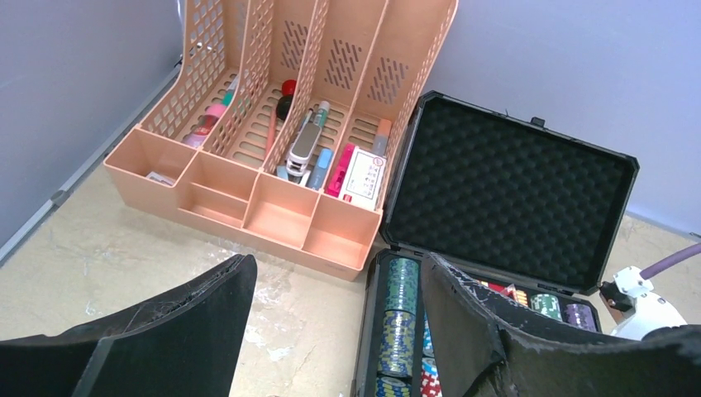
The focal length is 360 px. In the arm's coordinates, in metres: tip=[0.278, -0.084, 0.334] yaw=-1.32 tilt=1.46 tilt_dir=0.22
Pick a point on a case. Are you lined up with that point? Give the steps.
Case: pixel (509, 193)
Spot straight below the gripper: (277, 384)
Gap right in the image: about 0.288 m
Gap up in the image: about 0.236 m
Image right, in the arm's axes = (cos(yaw), sin(yaw)) = (cos(-1.32), sin(-1.32)) = (0.248, -0.969)
Image up, in the arm's axes = (-sin(yaw), cos(yaw)) = (0.969, 0.248)
Move = gap right * image right + gap up * image up = 0.288 * (0.248, -0.969) + 0.236 * (0.969, 0.248) = (0.300, -0.221) m
Goal = tip + move = (0.278, -0.084) + (0.300, -0.221) = (0.578, -0.305) m
Length of the move = sqrt(0.300^2 + (-0.221)^2) = 0.373 m
Lined up (within 0.02 m)? 0.373 >= 0.02, so no
